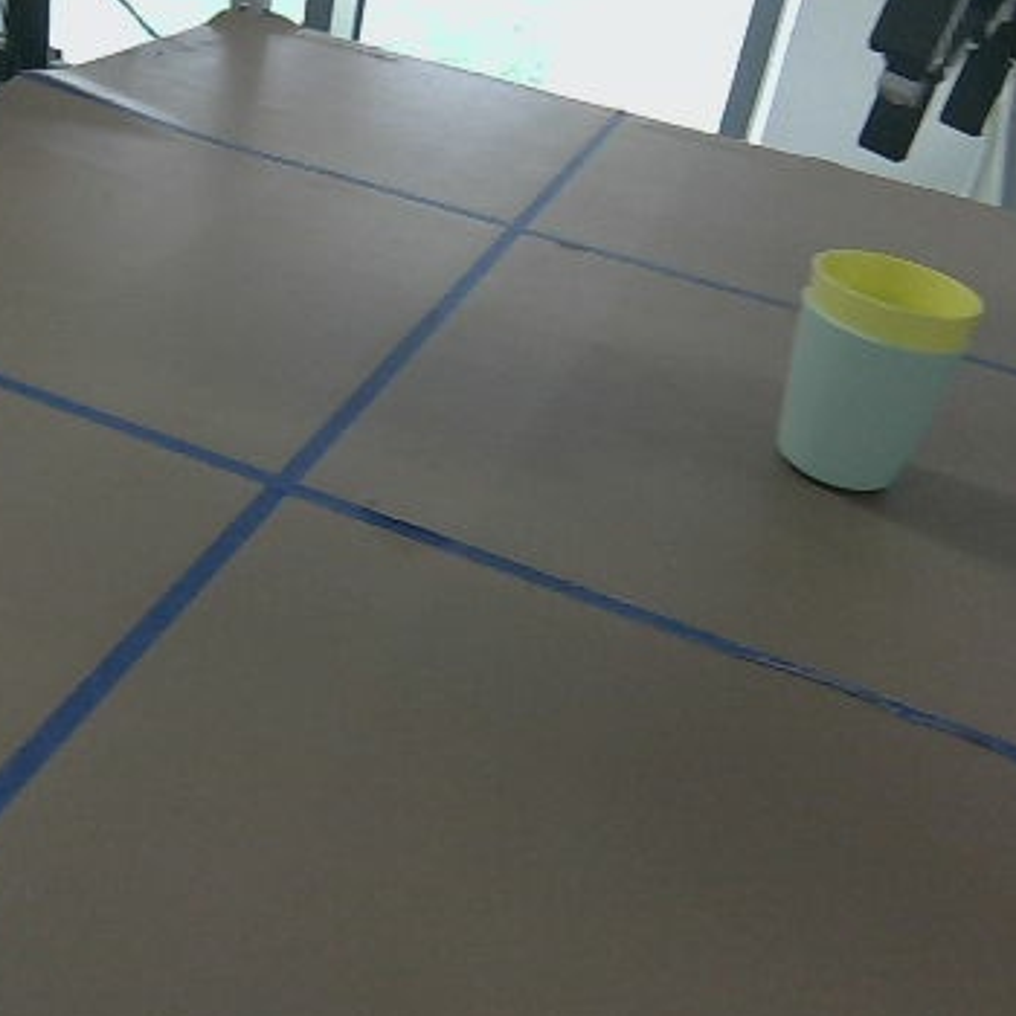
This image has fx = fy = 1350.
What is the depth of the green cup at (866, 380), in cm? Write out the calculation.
Physical size ≈ 11.7 cm
Endpoints: (832, 486), (906, 263)
Size in the image = sqrt((906 - 832)^2 + (486 - 263)^2) = 235 px
Distance = focal length * physical size / size in the image = 1350 * 11.7 / 235 = 67.2 cm
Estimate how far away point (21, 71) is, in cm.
109.4
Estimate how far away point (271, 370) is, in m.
0.67
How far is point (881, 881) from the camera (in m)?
0.43
